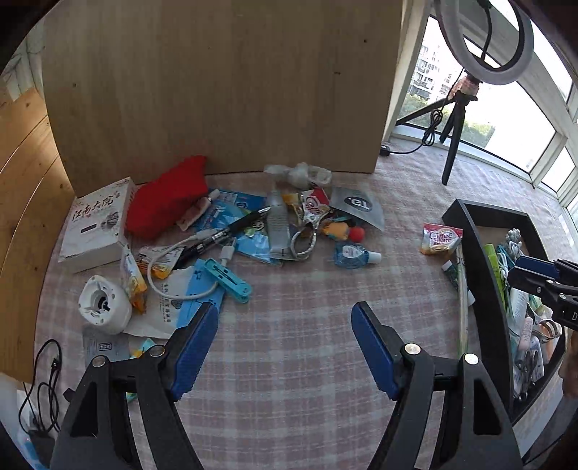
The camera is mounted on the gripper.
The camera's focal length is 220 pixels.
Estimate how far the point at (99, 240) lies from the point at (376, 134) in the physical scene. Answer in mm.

~397 millimeters.

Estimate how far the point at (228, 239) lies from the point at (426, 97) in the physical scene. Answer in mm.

~466 millimeters.

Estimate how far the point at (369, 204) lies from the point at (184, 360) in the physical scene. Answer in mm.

~262 millimeters.

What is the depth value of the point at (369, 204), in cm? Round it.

~27 centimeters.

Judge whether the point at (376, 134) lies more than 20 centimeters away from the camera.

Yes.

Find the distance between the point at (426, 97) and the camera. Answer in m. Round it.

~0.31 meters.

